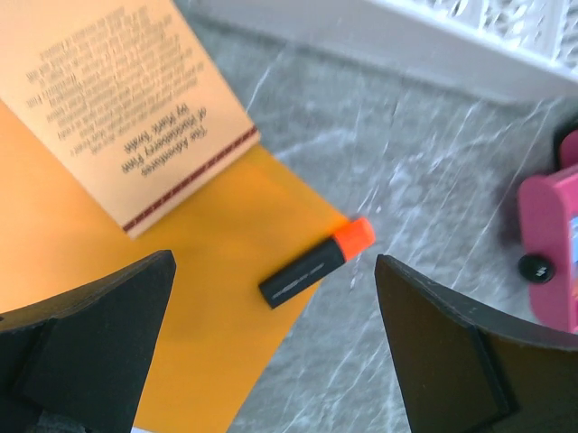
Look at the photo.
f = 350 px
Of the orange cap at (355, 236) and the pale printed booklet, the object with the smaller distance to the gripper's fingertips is the pale printed booklet.
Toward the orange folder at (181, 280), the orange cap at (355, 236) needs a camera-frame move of 0.13 m left, 0.03 m down and 0.04 m back.
